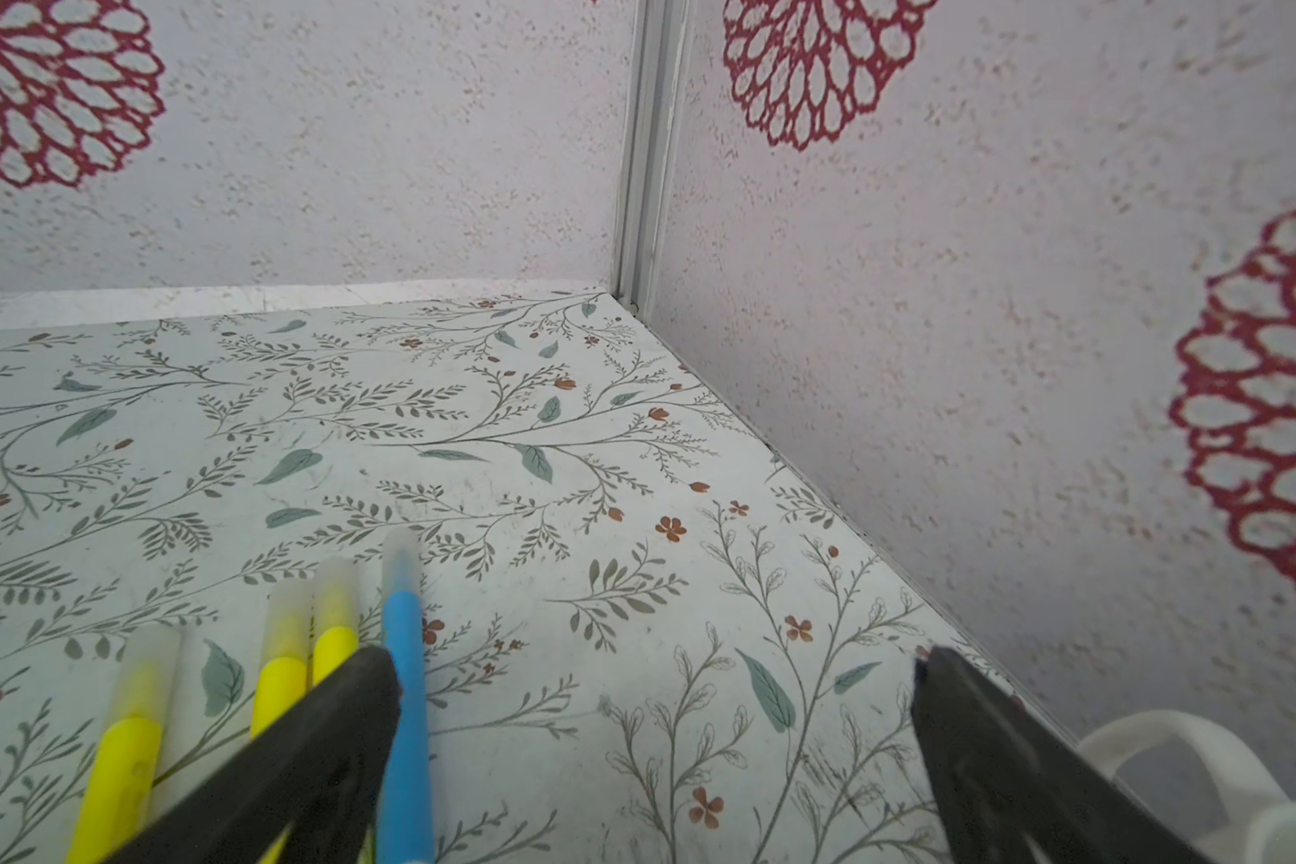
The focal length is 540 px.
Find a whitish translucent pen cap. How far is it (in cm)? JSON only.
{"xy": [141, 697], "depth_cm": 18.1}
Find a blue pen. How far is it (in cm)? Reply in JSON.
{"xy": [404, 817], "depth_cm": 16.4}
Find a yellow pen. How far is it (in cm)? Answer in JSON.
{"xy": [114, 808], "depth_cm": 15.6}
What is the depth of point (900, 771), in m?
0.209
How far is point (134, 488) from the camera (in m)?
0.268
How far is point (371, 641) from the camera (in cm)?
22.0
